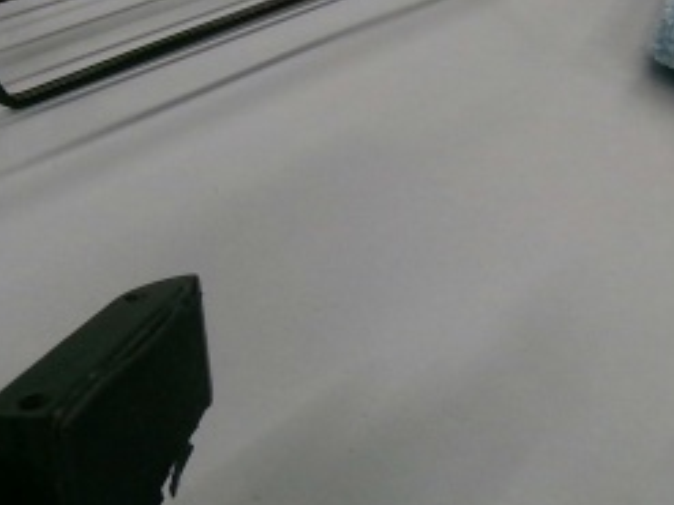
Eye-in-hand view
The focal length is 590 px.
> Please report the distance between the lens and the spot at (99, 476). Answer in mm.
about 68mm
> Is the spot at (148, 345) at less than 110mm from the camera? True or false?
true
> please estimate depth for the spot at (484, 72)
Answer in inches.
about 8.0in
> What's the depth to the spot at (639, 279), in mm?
about 151mm
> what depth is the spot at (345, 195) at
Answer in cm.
about 17.3cm
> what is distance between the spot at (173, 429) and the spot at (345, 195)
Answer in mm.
about 101mm
